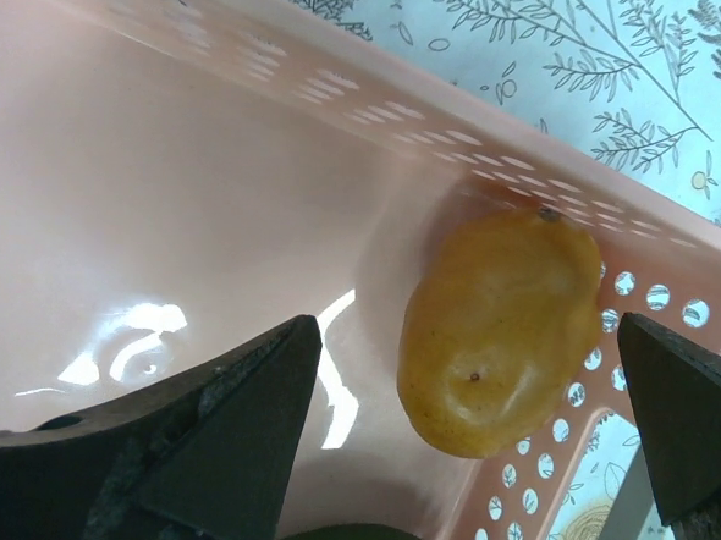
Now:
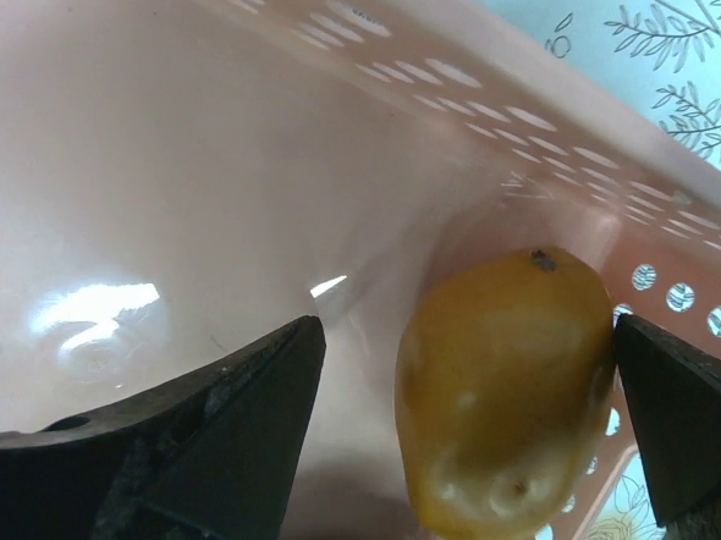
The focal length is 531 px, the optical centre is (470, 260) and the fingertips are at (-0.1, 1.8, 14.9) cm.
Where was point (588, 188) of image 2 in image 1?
[535, 196]
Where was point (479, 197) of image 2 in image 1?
[454, 211]
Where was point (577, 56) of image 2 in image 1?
[523, 94]
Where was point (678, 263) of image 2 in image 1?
[619, 254]
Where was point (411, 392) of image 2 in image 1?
[412, 349]
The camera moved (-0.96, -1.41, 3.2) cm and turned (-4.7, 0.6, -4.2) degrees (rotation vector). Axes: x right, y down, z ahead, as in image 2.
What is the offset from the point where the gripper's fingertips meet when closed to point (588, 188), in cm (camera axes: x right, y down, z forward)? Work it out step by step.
Same point in image 1: (535, 196)
Lens distortion: small
Corrected for the turn = (535, 196) rotated by (4.7, -0.6, 4.2) degrees = (536, 156)
Shift in x = 536 - 588 = -52 px
Pixels from centre = 536 - 470 = 66 px
Depth = (focal length * move right - pixels from centre * move ahead) / shift = (531 * (-0.96) - 66 * 3.2) / (-52) = (-509.76 - 211.2) / (-52) = -720.96 / (-52) = 13.9 cm
Right of the camera = (x - centre x) * depth / focal length = (588 - 470) * 13.9 / 531 = 3.1 cm
Down from the camera = (y - centre y) * depth / focal length = (188 - 260) * 13.9 / 531 = -1.9 cm
From the fingertips = (right, down, depth) - fingertips = (3.1, -1.9, 13.9) - (-0.1, 1.8, 14.9) = (3.2, -3.7, -1.0) cm
Between the fingers? no
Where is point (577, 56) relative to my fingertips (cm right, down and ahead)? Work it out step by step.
Same point in image 1: (523, 94)
Lens distortion: small
Corrected for the turn = (523, 94) rotated by (4.7, -0.6, 4.2) degrees = (533, 49)
Shift in x = 533 - 577 = -44 px
Pixels from centre = 533 - 470 = 63 px
Depth = (focal length * move right - pixels from centre * move ahead) / shift = (531 * (-0.96) - 63 * 3.2) / (-44) = (-509.76 - 201.6) / (-44) = -711.36 / (-44) = 16.2 cm
Right of the camera = (x - centre x) * depth / focal length = (577 - 470) * 16.2 / 531 = 3.3 cm
Down from the camera = (y - centre y) * depth / focal length = (56 - 260) * 16.2 / 531 = -6.2 cm
From the fingertips = (right, down, depth) - fingertips = (3.3, -6.2, 16.2) - (-0.1, 1.8, 14.9) = (3.4, -8.0, 1.3) cm
Between the fingers? no
